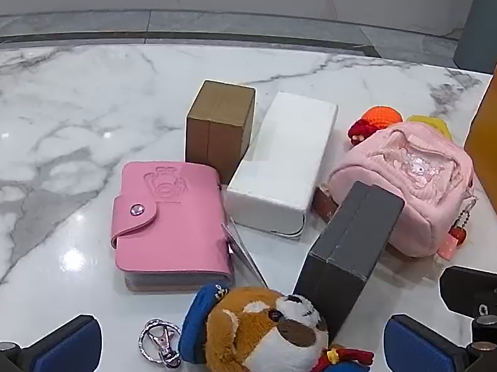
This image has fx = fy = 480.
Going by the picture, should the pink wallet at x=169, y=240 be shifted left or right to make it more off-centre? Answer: Left
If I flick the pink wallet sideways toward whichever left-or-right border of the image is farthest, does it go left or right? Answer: Right
